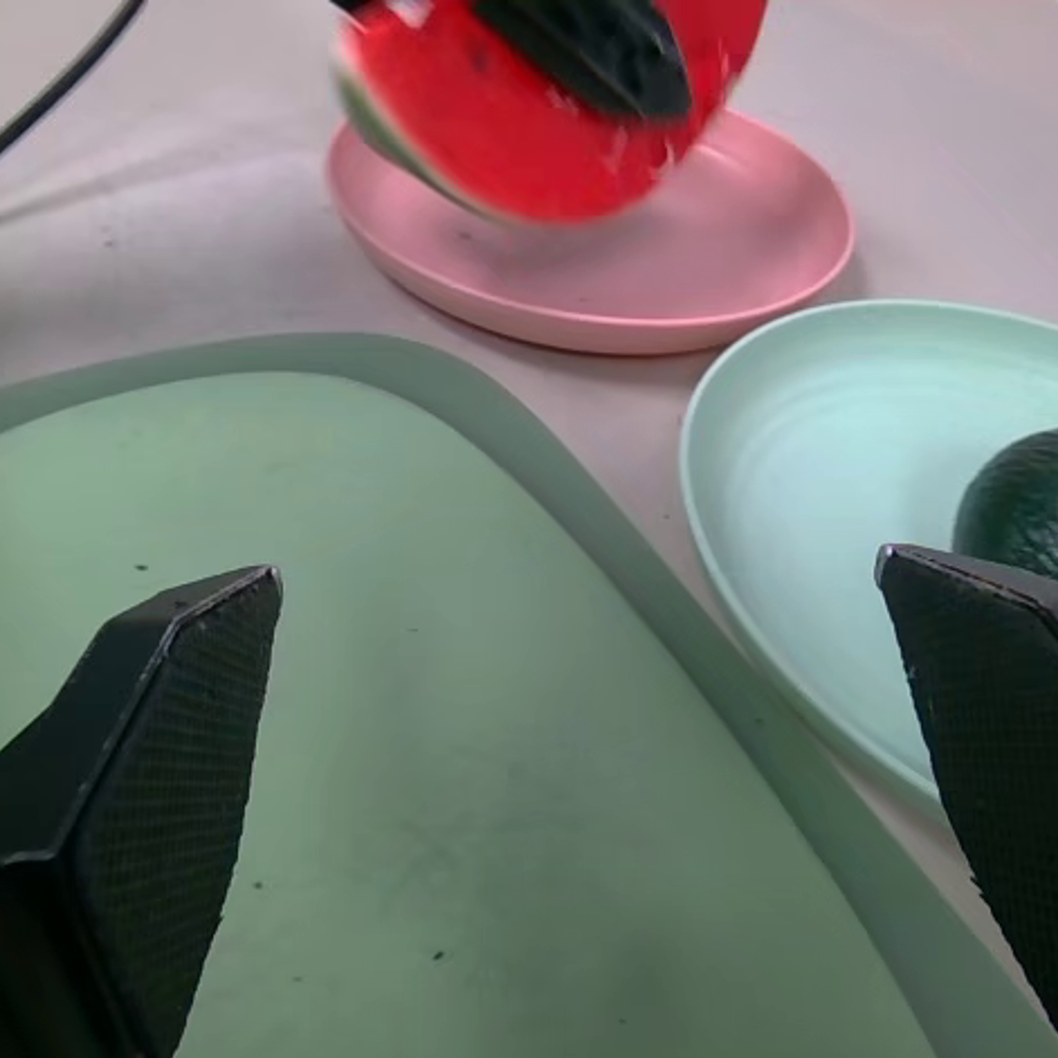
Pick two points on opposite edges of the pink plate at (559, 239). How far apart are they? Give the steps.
True size ≈ 16.9 cm
Edges: (365, 247), (852, 227)
Size in pixels = √((852 - 365)² + (247 - 227)²) = 487 px
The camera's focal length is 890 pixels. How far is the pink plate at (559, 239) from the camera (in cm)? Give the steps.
Distance = focal length × true size / size in pixels = 890 × 16.9 / 487 = 30.9 cm
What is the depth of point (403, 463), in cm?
23.5
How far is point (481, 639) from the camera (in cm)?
20.0
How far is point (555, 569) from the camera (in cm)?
21.5
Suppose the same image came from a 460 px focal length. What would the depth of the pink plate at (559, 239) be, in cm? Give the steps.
Distance = focal length × true size / size in pixels = 460 × 16.9 / 487 = 16.0 cm
